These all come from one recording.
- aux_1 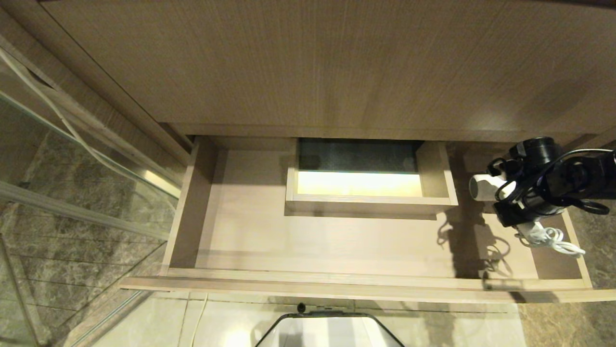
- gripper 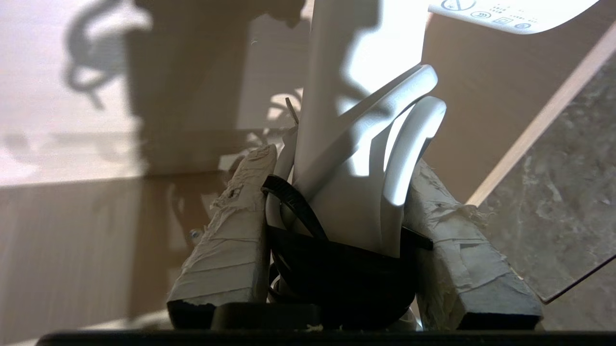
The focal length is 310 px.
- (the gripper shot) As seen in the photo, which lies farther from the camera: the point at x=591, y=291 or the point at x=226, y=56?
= point at x=591, y=291
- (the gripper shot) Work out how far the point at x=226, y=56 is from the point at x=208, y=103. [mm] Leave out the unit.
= 43
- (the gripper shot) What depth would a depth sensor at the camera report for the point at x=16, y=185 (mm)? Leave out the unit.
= 248
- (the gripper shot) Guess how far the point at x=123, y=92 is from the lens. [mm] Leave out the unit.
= 222
